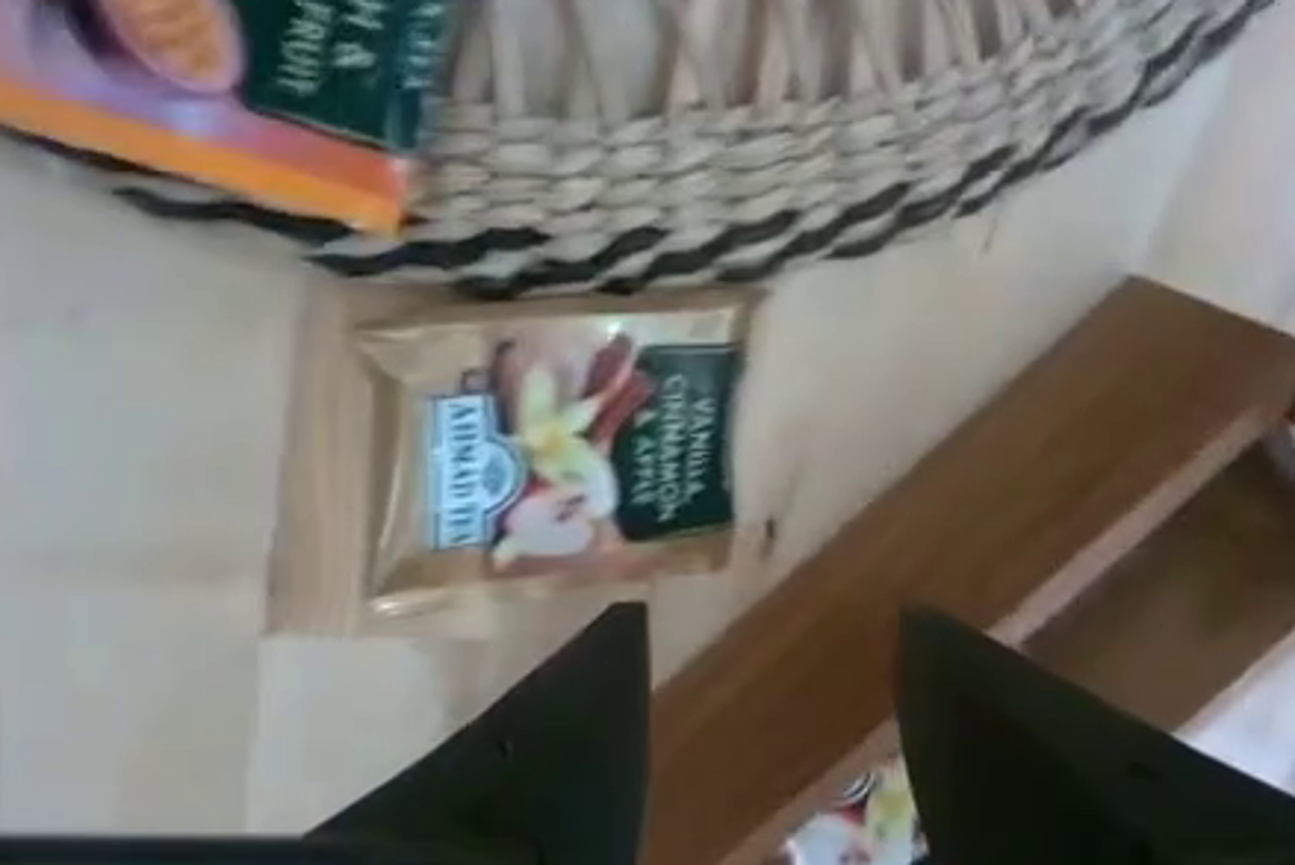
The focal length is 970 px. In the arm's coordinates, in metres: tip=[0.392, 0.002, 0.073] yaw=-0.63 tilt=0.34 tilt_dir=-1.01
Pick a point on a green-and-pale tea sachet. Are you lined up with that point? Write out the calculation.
Green-and-pale tea sachet: at (553, 459)
Spot straight below the gripper: (605, 380)
Error right in the picture ≈ -0.011 m
Error up in the picture ≈ -0.013 m
Picture right, in the arm's axes = (cos(yaw), sin(yaw)) = (cos(-0.63), sin(-0.63)) = (0.808, -0.589)
Picture up, in the arm's axes = (-sin(yaw), cos(yaw)) = (0.589, 0.808)
Move = error right × picture right + error up × picture up = -0.011 × (0.808, -0.589) + (-0.013) × (0.589, 0.808) = (-0.017, -0.004) m
New position = tip + move = (0.392, 0.002) + (-0.017, -0.004) = (0.375, -0.002) m
Length of the move = √((-0.017)² + (-0.004)²) = 0.017 m
Lined up (within 0.02 m)? 0.017 < 0.02, so yes
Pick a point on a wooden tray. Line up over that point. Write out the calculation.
Wooden tray: at (1078, 515)
Spot straight below the gripper: (605, 380)
Error right in the picture ≈ 0.085 m
Error up in the picture ≈ -0.026 m
Picture right, in the arm's axes = (cos(yaw), sin(yaw)) = (cos(-0.63), sin(-0.63)) = (0.808, -0.589)
Picture up, in the arm's axes = (-sin(yaw), cos(yaw)) = (0.589, 0.808)
Move = error right × picture right + error up × picture up = 0.085 × (0.808, -0.589) + (-0.026) × (0.589, 0.808) = (0.053, -0.071) m
New position = tip + move = (0.392, 0.002) + (0.053, -0.071) = (0.445, -0.069) m
Length of the move = √(0.053² + (-0.071)²) = 0.089 m
Lined up already (within 0.02 m)? 0.089 ≥ 0.02, so no
